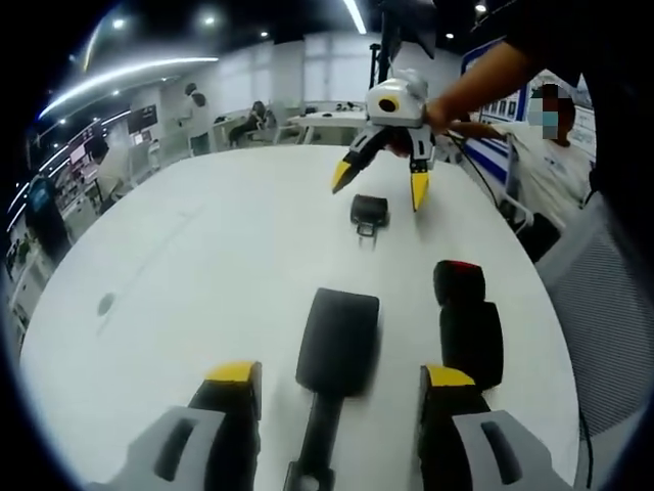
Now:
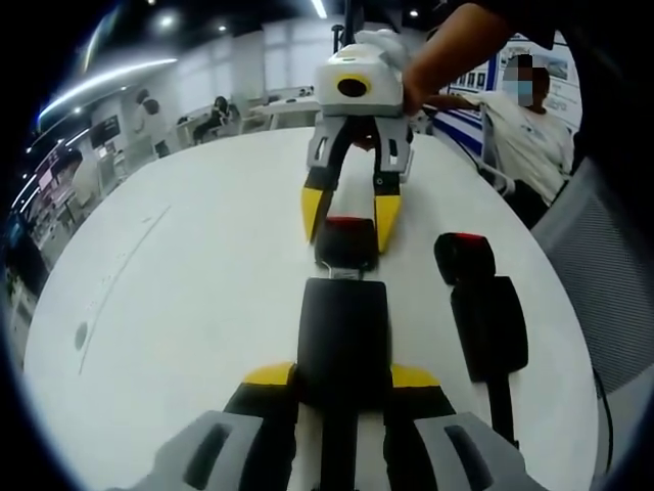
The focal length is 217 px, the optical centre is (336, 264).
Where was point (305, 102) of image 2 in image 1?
[340, 118]
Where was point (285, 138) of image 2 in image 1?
[319, 154]
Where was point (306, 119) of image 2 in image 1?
[340, 136]
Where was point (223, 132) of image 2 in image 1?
[258, 137]
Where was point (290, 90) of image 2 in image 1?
[328, 103]
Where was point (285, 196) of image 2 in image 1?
[311, 212]
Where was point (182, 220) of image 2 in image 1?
[216, 220]
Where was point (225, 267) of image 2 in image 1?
[252, 266]
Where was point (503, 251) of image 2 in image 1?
[501, 281]
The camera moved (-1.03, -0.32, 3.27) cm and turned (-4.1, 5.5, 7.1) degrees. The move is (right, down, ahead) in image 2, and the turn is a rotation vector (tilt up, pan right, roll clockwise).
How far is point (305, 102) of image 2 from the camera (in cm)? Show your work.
In image 1: (340, 118)
Lens distortion: too large to triangulate
Depth by eye: about 152.2 cm
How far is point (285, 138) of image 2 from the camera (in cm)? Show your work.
In image 1: (319, 154)
Lens distortion: too large to triangulate
Depth by eye: about 47.0 cm
